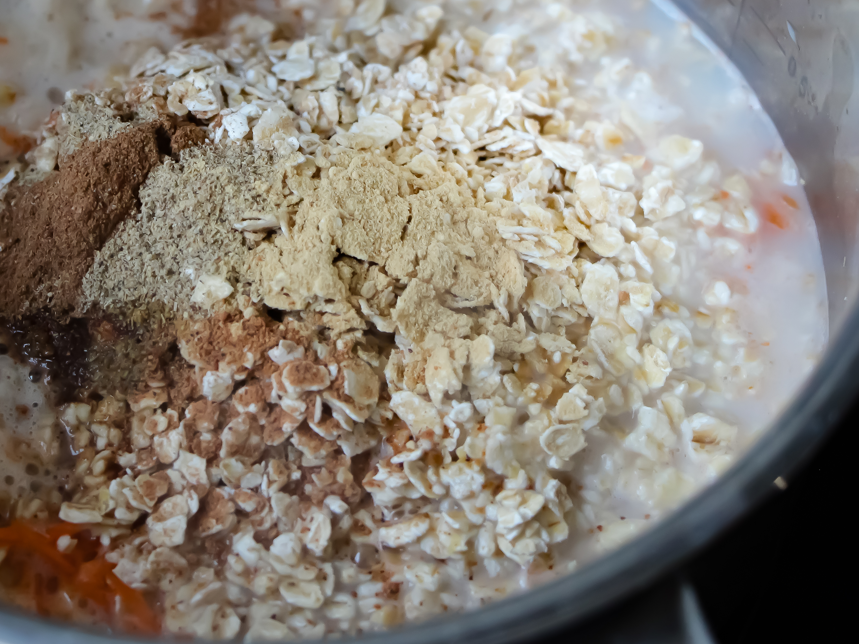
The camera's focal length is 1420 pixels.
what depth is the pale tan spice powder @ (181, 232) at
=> Depth: 189 millimeters.
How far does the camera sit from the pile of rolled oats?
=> The camera is 181 millimeters from the pile of rolled oats.
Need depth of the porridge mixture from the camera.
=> Estimated at 188 millimeters.
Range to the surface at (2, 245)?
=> Estimated at 195 millimeters.
